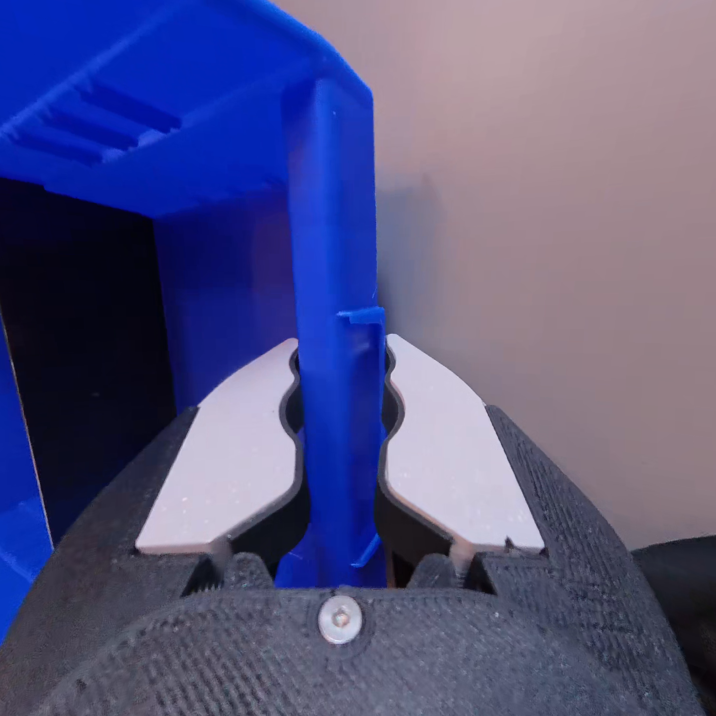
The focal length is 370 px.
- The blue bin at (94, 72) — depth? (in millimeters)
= 89
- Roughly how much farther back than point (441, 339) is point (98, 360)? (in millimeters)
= 44
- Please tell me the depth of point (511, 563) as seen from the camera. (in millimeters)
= 61
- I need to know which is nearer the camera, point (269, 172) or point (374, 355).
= point (374, 355)
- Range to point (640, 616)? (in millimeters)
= 55
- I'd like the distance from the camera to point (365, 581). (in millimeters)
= 128
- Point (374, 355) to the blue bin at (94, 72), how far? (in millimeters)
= 102
